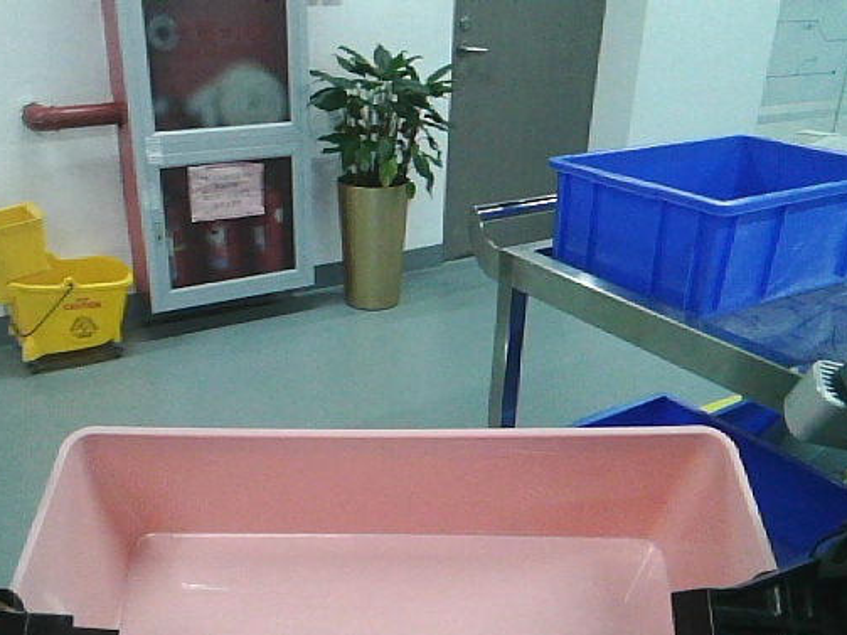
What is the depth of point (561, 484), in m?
0.427
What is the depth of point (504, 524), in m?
0.460
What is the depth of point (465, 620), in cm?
44.4
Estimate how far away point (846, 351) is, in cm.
108.8
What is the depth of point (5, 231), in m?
2.912
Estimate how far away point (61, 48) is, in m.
2.965
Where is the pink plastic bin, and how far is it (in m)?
(300, 617), 0.448 m
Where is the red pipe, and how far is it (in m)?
(39, 117), 3.018 m
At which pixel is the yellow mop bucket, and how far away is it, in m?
(63, 310), 3.054 m
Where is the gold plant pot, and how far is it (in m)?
(372, 218), 3.319 m
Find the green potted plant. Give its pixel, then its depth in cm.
(384, 140), 328.3 cm
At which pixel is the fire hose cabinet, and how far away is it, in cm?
(224, 127), 311.7 cm
